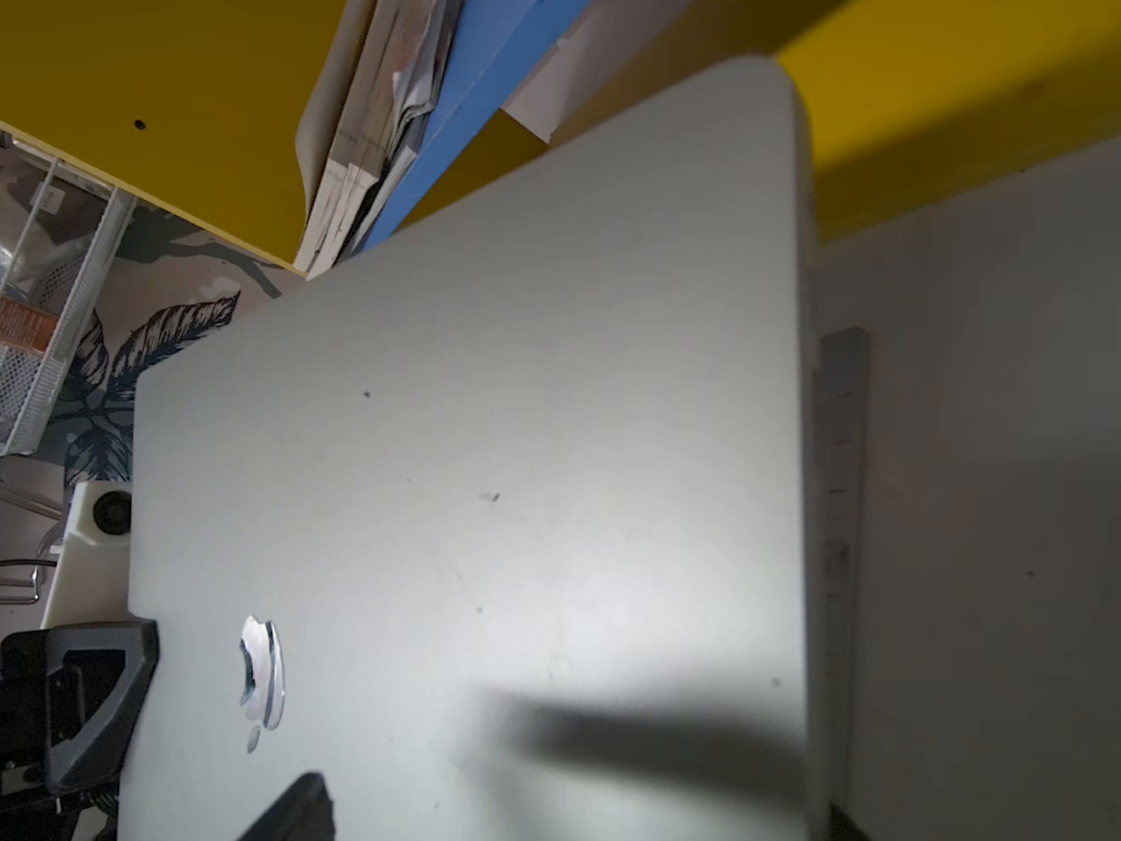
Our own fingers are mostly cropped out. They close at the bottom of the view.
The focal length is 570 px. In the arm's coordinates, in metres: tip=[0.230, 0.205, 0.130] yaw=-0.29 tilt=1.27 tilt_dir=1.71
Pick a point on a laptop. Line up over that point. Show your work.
Laptop: pixel (472, 469)
Going straight down, the gripper lands at: (550, 802)
Offset right in the image ~ 0.005 m, after correcting for the viewing angle (in raw pixels, the point is left of the landing spot)
Offset up in the image ~ 0.050 m
Image right, in the arm's axes = (cos(yaw), sin(yaw)) = (cos(-0.29), sin(-0.29)) = (0.958, -0.286)
Image up, in the arm's axes = (-sin(yaw), cos(yaw)) = (0.286, 0.958)
Move = offset right * image right + offset up * image up = 0.005 * (0.958, -0.286) + 0.050 * (0.286, 0.958) = (0.019, 0.046) m
Goal = tip + move = (0.230, 0.205) + (0.019, 0.046) = (0.249, 0.251) m
Length of the move = sqrt(0.019**2 + 0.046**2) = 0.050 m
Lined up already (within 0.02 m)? 0.050 >= 0.02, so no
